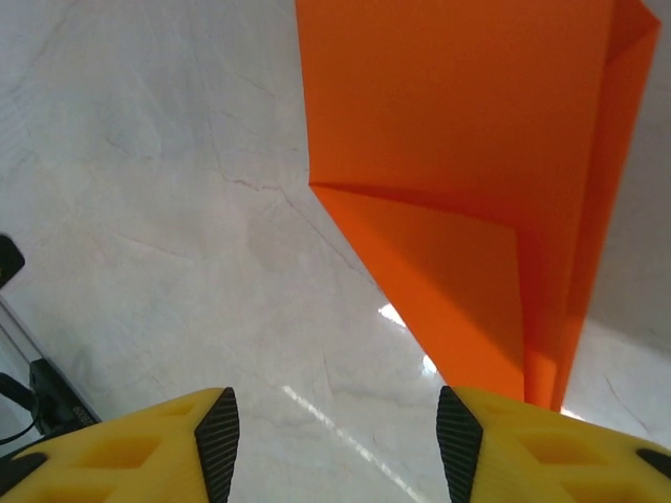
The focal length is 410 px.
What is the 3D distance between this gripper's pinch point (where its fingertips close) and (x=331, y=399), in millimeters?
84

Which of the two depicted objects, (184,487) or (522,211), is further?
(522,211)

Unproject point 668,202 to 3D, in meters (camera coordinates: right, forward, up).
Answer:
(0.081, 0.098, 0.012)

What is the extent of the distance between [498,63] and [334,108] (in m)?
0.056

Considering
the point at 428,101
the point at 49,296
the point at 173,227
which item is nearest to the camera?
the point at 428,101

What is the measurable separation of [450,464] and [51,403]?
15.02 inches

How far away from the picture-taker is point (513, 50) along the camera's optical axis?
0.108m

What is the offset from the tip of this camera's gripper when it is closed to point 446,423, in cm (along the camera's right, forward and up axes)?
(2.3, -0.6, -0.1)

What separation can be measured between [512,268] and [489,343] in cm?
2.4

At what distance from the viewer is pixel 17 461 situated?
2.44 inches

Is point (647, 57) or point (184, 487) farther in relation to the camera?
point (647, 57)

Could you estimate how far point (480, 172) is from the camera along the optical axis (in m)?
0.118

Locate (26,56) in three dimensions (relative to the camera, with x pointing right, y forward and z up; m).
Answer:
(-0.211, 0.283, 0.137)

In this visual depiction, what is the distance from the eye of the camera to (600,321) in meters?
0.111

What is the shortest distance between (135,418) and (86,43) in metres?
0.246

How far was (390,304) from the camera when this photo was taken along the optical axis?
0.487ft

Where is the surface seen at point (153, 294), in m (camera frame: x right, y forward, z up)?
(-0.103, 0.240, -0.025)

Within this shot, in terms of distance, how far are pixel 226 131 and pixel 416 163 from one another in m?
0.093

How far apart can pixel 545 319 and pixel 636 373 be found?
26mm

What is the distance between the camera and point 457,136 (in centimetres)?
12.1

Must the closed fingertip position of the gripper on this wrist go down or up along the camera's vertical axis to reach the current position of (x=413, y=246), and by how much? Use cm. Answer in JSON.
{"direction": "up", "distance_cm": 3.7}

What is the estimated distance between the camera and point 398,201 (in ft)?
0.443

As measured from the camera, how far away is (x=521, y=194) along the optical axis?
113 millimetres

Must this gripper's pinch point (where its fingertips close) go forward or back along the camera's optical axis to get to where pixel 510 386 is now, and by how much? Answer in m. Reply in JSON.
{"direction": "forward", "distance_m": 0.029}

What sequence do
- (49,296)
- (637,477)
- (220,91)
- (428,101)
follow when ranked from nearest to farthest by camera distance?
(637,477) → (428,101) → (220,91) → (49,296)

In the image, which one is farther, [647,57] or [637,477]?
[647,57]

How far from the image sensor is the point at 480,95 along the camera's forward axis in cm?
11.5
